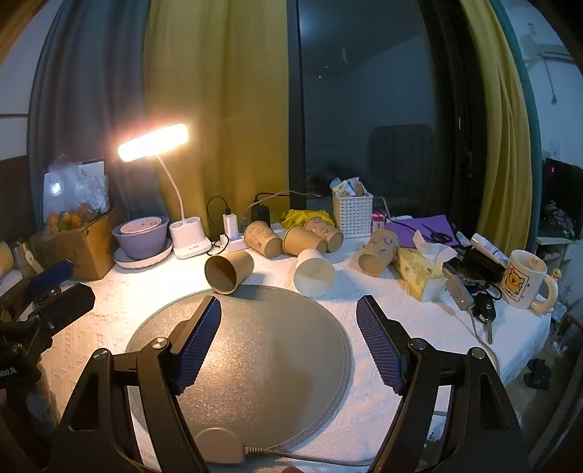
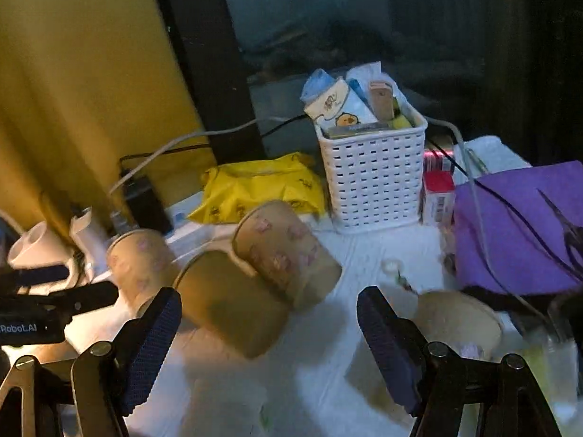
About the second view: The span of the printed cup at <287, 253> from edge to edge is 58 millimetres.
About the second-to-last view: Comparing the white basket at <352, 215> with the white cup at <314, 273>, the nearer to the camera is the white cup.
